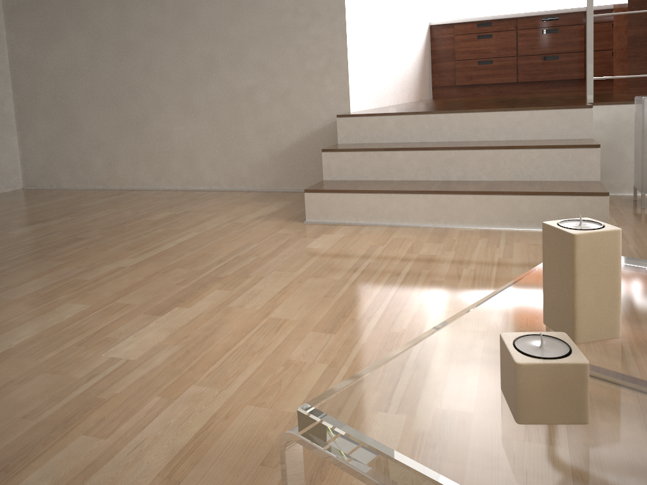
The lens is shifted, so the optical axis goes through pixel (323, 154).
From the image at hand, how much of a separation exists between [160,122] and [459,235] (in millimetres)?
2177

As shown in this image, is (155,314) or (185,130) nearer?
(155,314)

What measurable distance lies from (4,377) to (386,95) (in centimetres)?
310

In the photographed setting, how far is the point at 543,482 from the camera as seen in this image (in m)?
0.44

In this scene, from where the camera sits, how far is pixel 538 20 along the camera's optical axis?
543 centimetres

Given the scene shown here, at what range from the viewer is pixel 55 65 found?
12.4ft

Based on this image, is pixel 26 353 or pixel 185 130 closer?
pixel 26 353

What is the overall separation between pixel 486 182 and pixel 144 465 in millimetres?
1832

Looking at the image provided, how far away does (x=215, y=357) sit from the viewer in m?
1.22

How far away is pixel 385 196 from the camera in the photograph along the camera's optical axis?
231 cm

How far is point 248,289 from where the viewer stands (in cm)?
164

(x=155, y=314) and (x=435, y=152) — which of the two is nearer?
(x=155, y=314)

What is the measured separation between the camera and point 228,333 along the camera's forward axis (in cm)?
134

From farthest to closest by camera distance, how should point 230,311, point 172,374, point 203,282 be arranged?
1. point 203,282
2. point 230,311
3. point 172,374

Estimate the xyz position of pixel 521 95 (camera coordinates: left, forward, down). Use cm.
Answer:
(-178, 498, -53)

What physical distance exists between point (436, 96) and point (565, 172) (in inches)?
144

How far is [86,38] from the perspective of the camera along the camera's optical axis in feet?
12.0

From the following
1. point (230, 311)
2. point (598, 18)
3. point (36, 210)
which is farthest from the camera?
point (598, 18)

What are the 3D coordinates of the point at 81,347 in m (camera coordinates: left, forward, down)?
(0.57, 1.31, 0.46)

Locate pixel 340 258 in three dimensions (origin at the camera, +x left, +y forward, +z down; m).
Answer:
(-0.06, 1.90, 0.36)

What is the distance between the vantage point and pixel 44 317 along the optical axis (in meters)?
1.51

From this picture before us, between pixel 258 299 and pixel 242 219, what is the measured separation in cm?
106

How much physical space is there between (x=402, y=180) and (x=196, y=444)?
176cm
